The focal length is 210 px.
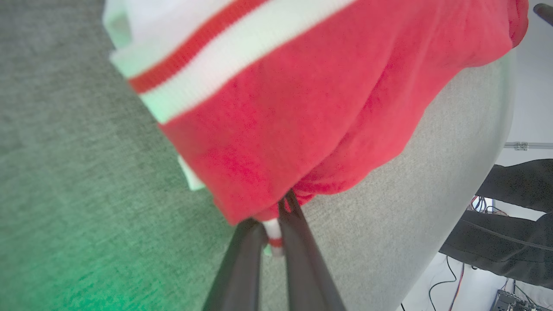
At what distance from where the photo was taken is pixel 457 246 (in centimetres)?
65.7

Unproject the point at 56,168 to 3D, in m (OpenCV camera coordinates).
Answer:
(-0.065, 0.006, 0.059)

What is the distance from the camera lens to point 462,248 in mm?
648

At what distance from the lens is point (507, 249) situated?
56.9 cm

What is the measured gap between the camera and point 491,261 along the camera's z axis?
59.8cm

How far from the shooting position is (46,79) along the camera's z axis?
0.057 metres

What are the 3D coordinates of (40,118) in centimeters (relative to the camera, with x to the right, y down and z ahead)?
(-6.7, -0.8, 5.7)

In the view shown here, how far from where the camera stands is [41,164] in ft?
0.192

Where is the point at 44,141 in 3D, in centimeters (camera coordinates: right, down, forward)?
(-6.8, -0.1, 5.8)

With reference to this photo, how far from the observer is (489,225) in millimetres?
610

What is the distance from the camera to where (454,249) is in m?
0.670

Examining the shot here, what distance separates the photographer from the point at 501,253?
1.900ft
